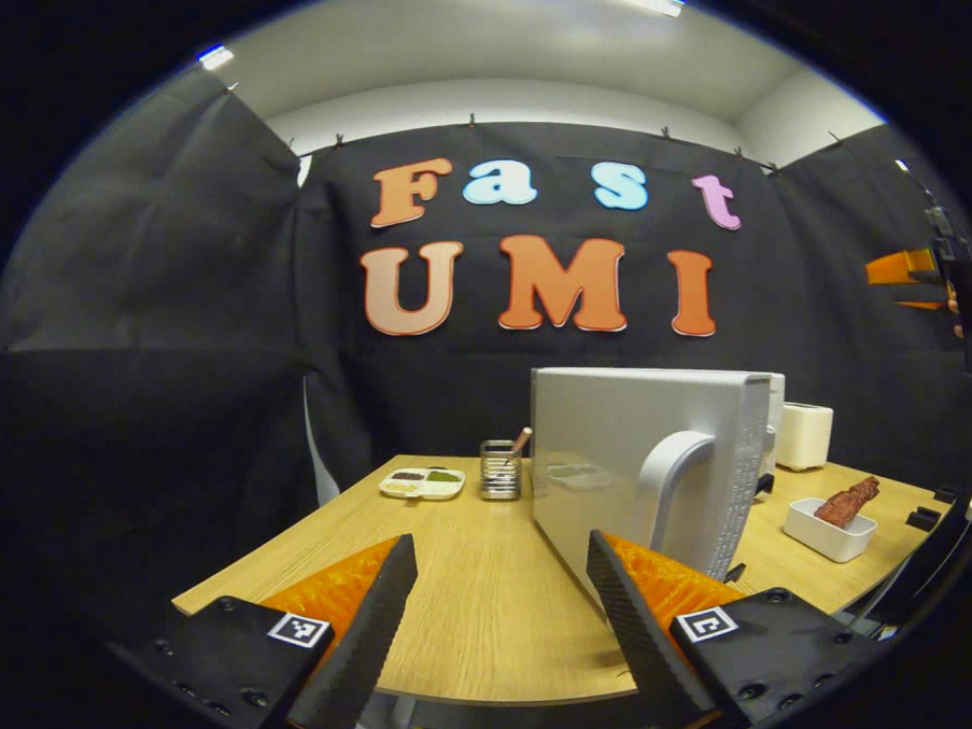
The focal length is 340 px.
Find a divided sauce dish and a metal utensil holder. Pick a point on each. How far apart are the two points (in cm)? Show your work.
Divided sauce dish: at (422, 482), depth ≈ 64.6 cm
Metal utensil holder: at (501, 474), depth ≈ 64.1 cm
Difference in the image plane ≈ 15.5 cm
Depth difference = 64.6 - 64.1 = 0.5 cm
Distance = sqrt(difference in the image plane^2 + depth difference^2) = sqrt(15.5^2 + 0.5^2) = 15.5 cm
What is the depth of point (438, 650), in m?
0.209
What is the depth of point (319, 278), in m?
0.961
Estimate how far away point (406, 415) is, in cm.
100.2
